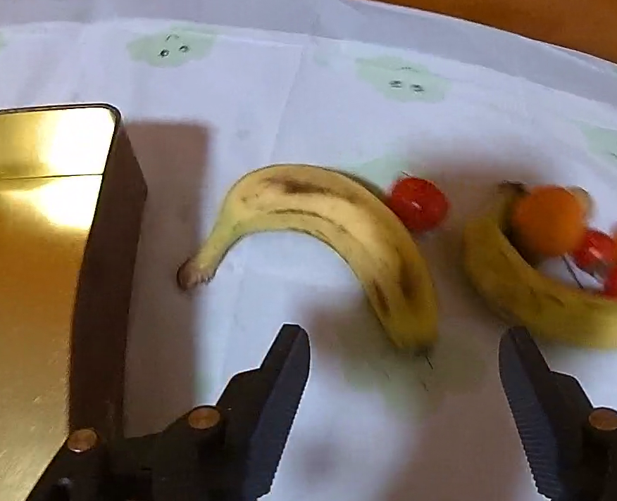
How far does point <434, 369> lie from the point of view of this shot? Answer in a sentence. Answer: Point <434, 369> lies at roughly 19.1 centimeters from the camera.
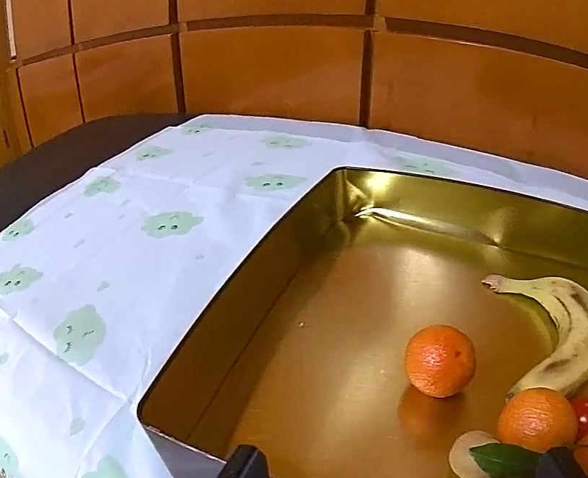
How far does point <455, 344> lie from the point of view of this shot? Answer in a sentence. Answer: Point <455, 344> lies at roughly 21.3 centimeters from the camera.
